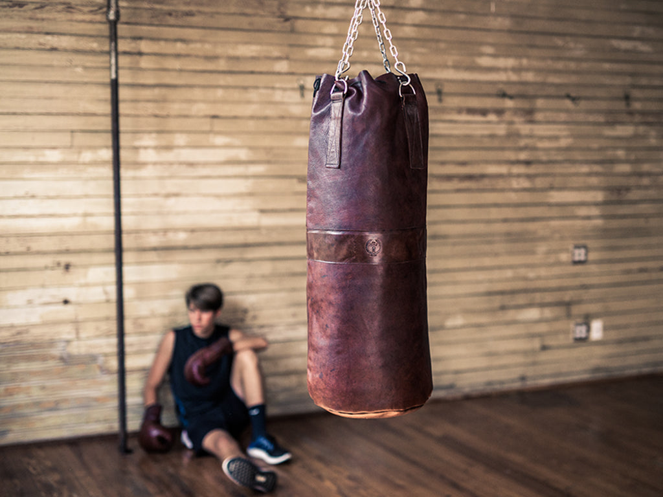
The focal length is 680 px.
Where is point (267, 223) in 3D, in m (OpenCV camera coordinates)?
(-0.41, -0.16, 4.36)

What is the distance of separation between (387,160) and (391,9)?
2.96 m

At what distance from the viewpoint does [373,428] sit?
416 cm

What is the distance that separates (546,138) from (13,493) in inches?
159

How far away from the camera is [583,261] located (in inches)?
200

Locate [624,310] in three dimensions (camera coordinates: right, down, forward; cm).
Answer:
(227, 48, 524)

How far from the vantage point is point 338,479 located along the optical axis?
3.42 m

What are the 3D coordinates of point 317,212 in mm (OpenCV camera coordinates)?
(-40, -103, 1941)

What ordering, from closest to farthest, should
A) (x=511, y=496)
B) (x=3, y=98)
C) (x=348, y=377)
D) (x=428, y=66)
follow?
(x=348, y=377) → (x=511, y=496) → (x=3, y=98) → (x=428, y=66)

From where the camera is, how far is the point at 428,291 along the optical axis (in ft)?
15.4

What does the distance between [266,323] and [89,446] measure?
1.28 m

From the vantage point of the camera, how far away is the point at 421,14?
179 inches

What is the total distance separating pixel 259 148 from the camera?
4.31 metres

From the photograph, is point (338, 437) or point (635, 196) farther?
point (635, 196)

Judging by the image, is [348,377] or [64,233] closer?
[348,377]

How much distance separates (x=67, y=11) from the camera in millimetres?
3881

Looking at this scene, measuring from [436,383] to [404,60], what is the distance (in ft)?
7.41

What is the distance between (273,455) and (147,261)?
1.41m

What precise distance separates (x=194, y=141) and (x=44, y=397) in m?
1.78

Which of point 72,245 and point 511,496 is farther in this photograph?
point 72,245

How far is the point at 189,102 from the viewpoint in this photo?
4148 millimetres

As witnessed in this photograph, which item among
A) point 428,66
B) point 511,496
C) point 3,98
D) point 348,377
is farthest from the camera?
point 428,66

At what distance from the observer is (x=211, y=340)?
158 inches
